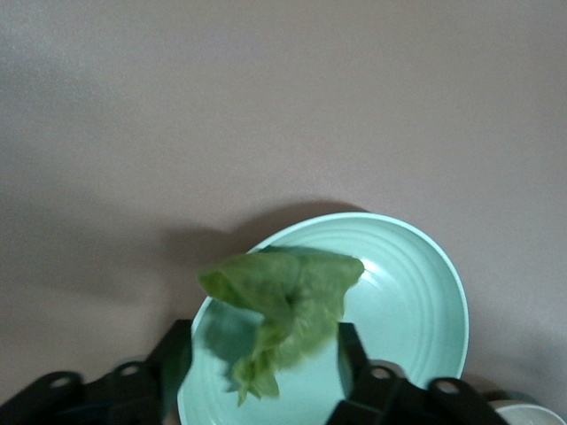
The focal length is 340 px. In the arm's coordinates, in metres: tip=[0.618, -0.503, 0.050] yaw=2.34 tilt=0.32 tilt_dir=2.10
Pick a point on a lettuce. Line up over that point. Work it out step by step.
Lettuce: at (283, 301)
Spot straight below the gripper: (261, 340)
Gap right in the picture ≈ 0.012 m
Gap up in the picture ≈ 0.018 m
Picture right, in the arm's axes = (cos(yaw), sin(yaw)) = (cos(2.34), sin(2.34)) = (-0.696, 0.718)
Picture up, in the arm's axes = (-sin(yaw), cos(yaw)) = (-0.718, -0.696)
Move = gap right × picture right + gap up × picture up = 0.012 × (-0.696, 0.718) + 0.018 × (-0.718, -0.696) = (-0.021, -0.004) m
New position = tip + move = (0.618, -0.503) + (-0.021, -0.004) = (0.597, -0.507) m
Distance to move = √((-0.021)² + (-0.004)²) = 0.021 m
Already lined up (within 0.02 m)? 0.021 ≥ 0.02, so no
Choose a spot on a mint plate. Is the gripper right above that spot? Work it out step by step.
Mint plate: at (417, 301)
Spot straight below the gripper: (261, 340)
Gap right in the picture ≈ 0.117 m
Gap up in the picture ≈ -0.010 m (measured in the arm's xy plane; from this camera angle, the point appears above the landing spot)
Picture right, in the arm's axes = (cos(yaw), sin(yaw)) = (cos(2.34), sin(2.34)) = (-0.696, 0.718)
Picture up, in the arm's axes = (-sin(yaw), cos(yaw)) = (-0.718, -0.696)
Move = gap right × picture right + gap up × picture up = 0.117 × (-0.696, 0.718) + (-0.010) × (-0.718, -0.696) = (-0.074, 0.091) m
New position = tip + move = (0.618, -0.503) + (-0.074, 0.091) = (0.544, -0.412) m
Distance to move = √((-0.074)² + 0.091²) = 0.117 m
Lined up (within 0.02 m)? 0.117 ≥ 0.02, so no
